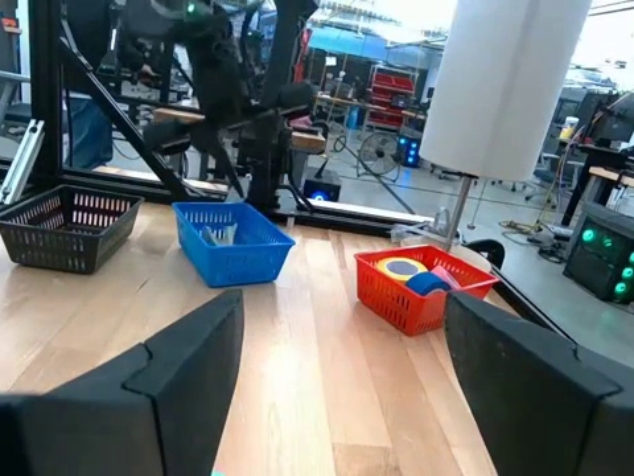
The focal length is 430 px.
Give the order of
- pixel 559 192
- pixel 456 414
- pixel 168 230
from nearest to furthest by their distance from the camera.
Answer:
pixel 456 414 < pixel 168 230 < pixel 559 192

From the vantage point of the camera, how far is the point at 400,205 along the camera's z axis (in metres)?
3.880

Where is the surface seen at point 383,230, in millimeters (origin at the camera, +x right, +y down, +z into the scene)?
(119, -13, 772)

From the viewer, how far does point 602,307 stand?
2965 millimetres

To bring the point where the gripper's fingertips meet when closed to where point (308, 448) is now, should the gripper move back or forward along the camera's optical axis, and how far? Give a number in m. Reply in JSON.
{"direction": "forward", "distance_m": 0.189}

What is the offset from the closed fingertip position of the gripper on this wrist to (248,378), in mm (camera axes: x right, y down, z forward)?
(-65, 98, 245)

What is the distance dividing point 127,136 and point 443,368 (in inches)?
22.48

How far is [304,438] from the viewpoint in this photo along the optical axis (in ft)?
1.007

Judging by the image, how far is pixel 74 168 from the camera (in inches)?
28.95

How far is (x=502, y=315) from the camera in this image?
0.292 feet

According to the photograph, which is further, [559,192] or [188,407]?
[559,192]

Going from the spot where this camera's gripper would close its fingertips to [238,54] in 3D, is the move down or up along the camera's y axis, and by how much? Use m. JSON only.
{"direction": "up", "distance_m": 0.211}

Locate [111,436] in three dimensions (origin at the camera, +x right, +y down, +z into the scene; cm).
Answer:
(-2.3, 2.2, 4.7)

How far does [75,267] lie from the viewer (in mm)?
452

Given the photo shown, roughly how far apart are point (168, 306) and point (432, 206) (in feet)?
12.720

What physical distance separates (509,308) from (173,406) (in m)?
0.591

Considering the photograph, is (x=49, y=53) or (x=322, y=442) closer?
(x=322, y=442)

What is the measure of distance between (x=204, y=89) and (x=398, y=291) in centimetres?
29.6

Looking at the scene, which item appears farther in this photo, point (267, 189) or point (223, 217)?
point (267, 189)

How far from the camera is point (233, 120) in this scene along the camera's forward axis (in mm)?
463

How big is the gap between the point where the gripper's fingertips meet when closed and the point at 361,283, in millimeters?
407

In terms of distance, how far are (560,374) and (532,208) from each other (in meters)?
5.263

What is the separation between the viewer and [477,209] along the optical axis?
448.6 centimetres

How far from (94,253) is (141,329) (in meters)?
0.117

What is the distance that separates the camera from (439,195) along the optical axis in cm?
450.5

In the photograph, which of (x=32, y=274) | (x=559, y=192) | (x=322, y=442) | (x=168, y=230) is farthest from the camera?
(x=559, y=192)

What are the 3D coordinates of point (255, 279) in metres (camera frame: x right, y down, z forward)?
(-0.074, 0.050, 0.514)
